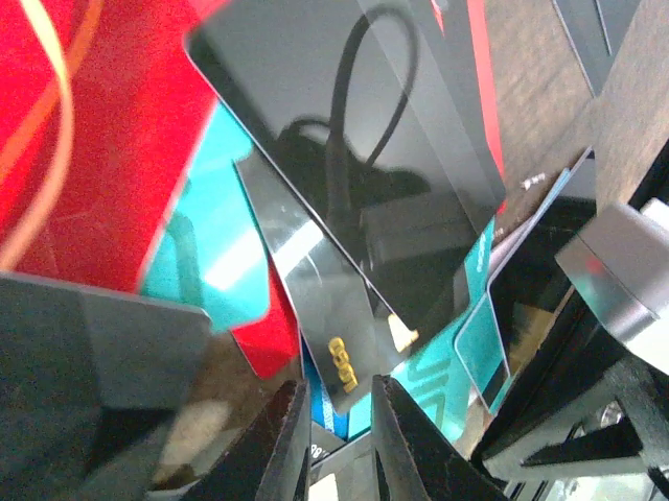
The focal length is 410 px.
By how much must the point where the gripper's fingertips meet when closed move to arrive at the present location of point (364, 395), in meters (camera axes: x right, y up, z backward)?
(0.006, -0.002, -0.012)

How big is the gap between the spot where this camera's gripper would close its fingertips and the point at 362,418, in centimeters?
1.8

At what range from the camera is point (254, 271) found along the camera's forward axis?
80 millimetres

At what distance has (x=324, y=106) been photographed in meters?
0.080

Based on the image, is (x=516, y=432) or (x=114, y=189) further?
(x=516, y=432)

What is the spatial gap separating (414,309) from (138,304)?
0.231 feet

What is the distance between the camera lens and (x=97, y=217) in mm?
60

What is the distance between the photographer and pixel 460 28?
101 millimetres

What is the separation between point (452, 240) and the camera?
0.115 m

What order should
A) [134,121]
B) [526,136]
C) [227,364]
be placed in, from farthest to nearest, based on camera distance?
1. [526,136]
2. [227,364]
3. [134,121]

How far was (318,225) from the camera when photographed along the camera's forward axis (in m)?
0.086

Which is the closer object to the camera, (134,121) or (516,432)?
(134,121)

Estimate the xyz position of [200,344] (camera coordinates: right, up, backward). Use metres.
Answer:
(-0.025, -0.016, -0.073)

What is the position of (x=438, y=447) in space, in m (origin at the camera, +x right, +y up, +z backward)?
(0.015, -0.029, -0.062)

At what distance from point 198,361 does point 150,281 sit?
17 millimetres

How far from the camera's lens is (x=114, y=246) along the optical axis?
2.46 inches

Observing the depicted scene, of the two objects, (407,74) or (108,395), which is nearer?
(108,395)

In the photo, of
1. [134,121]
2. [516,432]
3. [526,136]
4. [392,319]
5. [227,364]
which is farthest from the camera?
[516,432]

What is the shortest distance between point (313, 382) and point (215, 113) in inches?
2.46

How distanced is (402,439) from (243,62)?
67 mm

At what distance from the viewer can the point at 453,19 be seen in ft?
0.323

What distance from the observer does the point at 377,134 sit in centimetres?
9.0

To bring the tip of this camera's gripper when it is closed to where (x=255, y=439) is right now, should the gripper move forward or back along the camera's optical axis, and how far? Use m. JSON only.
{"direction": "back", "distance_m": 0.030}

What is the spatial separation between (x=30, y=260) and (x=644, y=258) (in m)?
0.123

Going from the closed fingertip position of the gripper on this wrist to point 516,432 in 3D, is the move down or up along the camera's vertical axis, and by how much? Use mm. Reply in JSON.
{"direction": "down", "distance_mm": 39}

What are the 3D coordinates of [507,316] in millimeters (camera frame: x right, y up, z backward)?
(61, -23, -149)
